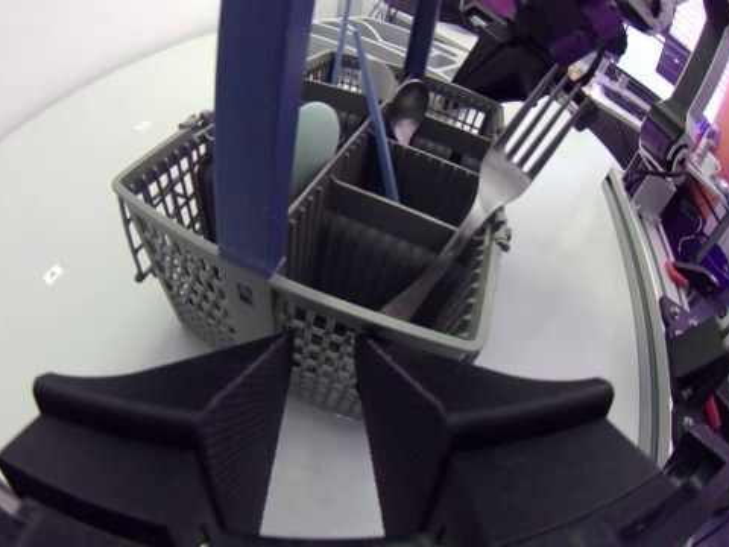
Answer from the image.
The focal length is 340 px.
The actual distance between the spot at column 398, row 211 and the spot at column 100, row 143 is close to 0.383m.
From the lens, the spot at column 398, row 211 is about 0.143m away.
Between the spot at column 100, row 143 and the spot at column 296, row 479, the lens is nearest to the spot at column 296, row 479.
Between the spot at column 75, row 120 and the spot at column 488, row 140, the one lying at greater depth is the spot at column 75, row 120.
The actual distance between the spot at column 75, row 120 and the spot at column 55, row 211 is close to 0.216m.
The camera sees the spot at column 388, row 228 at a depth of 0.149m.
